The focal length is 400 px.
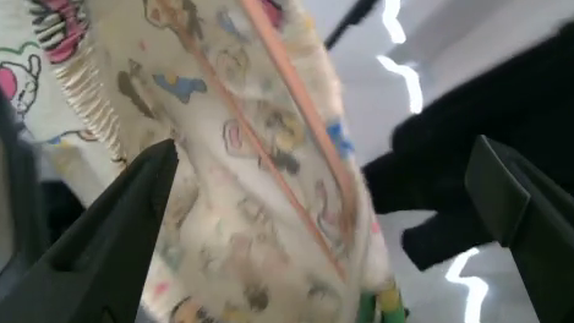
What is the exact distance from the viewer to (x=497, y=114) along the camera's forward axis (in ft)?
1.879

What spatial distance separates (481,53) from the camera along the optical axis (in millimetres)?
1304

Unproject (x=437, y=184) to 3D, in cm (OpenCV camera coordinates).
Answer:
(24.0, 3.6, 62.5)

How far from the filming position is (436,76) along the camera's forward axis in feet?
4.914

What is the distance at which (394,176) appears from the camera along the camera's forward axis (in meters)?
0.753

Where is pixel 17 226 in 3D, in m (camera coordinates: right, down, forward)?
(-0.199, 0.049, 0.294)

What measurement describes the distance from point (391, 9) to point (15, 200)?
5.194ft

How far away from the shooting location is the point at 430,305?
127.0 cm

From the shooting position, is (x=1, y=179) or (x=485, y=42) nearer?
(x=1, y=179)

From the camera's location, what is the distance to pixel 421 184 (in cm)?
66.2

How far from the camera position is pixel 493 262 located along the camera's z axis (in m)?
1.317

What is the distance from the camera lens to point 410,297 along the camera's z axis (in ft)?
4.048

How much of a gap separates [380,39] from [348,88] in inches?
11.37

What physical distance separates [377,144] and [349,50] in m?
0.375

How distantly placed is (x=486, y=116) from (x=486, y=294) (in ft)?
3.360

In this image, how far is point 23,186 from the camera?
1.027ft

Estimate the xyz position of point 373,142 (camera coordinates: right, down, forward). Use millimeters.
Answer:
(303, -67, 1374)

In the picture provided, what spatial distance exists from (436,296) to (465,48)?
2.793ft

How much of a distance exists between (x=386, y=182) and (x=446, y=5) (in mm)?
932
